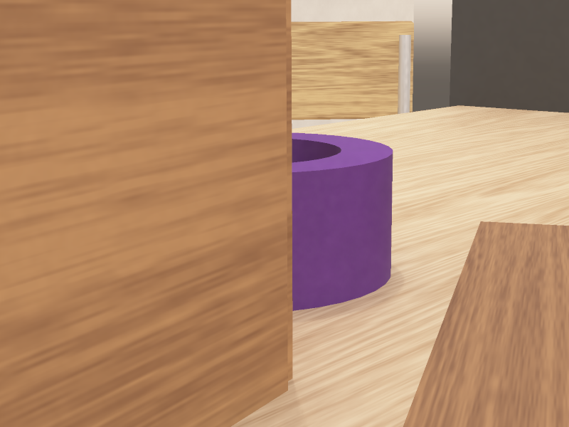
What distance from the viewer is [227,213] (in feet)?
0.781

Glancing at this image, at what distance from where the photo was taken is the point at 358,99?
2.282 m

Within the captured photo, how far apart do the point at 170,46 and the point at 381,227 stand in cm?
17.0

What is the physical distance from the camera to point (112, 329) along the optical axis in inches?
8.10

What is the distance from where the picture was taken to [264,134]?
0.816ft

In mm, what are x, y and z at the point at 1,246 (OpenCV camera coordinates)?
(-50, 6, 177)

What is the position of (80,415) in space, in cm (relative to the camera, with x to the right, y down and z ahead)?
(-4.1, 4.0, 20.0)

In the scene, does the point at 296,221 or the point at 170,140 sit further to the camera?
the point at 296,221

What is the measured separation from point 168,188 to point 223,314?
0.039 metres

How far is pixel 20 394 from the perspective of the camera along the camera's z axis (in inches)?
7.28

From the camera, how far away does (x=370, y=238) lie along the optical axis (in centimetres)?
36.0

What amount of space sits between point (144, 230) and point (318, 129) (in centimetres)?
64.9

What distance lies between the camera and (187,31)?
0.217 m

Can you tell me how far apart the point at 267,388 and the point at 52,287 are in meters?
0.089

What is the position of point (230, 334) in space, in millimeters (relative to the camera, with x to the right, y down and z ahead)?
(-13, 29, 244)

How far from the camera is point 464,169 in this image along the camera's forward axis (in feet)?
2.100

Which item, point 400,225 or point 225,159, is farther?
point 400,225

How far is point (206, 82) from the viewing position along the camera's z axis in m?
0.225

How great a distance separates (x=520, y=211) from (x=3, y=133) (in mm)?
373

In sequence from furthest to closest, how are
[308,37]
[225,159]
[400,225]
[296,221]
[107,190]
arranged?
[308,37], [400,225], [296,221], [225,159], [107,190]

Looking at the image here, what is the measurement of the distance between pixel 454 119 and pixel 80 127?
2.517ft

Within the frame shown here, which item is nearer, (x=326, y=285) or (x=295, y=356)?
(x=295, y=356)

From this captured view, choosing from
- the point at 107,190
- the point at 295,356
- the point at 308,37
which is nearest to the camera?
the point at 107,190
